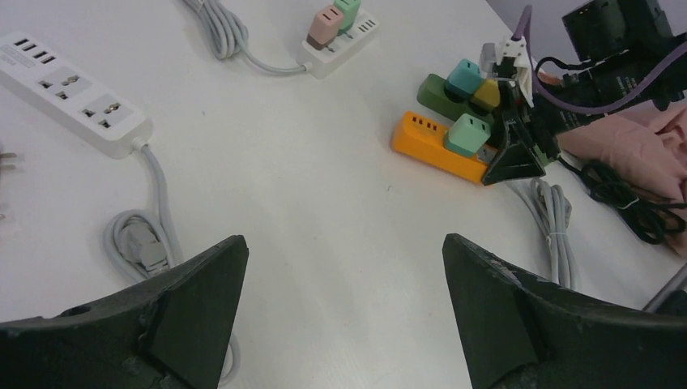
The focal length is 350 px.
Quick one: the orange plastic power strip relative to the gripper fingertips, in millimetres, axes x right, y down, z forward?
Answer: 91, -99, 303
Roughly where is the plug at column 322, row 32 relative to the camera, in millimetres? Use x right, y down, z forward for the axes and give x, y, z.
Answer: -34, -212, 454
